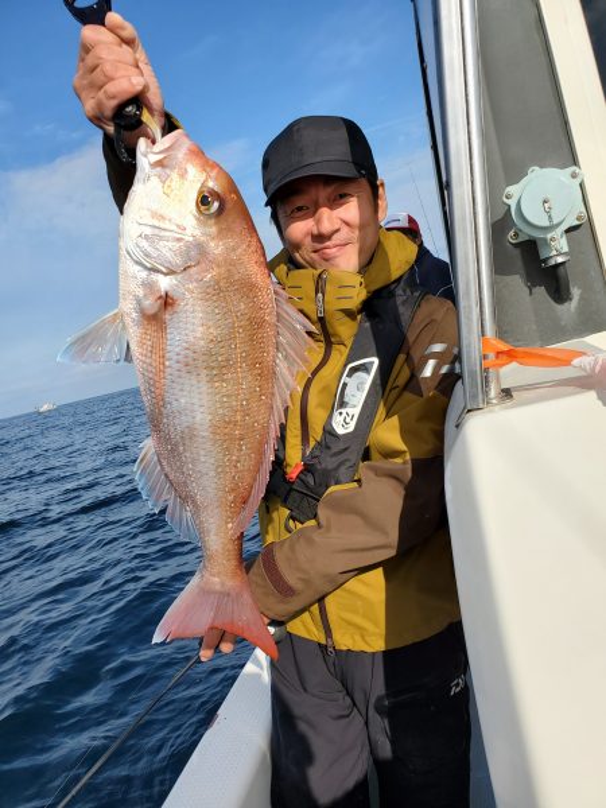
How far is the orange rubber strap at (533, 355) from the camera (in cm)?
53.2
